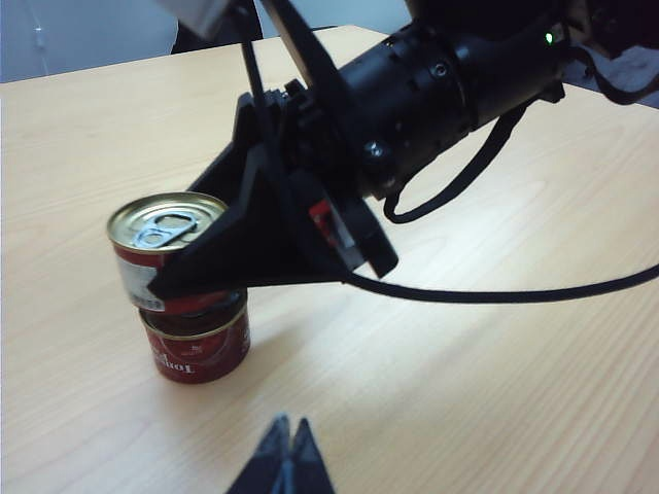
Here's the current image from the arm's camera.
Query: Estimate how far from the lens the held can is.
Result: Approximately 20.0 cm
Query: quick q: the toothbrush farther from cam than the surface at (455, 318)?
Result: I'd need a view that shows the toothbrush, and this one doesn't.
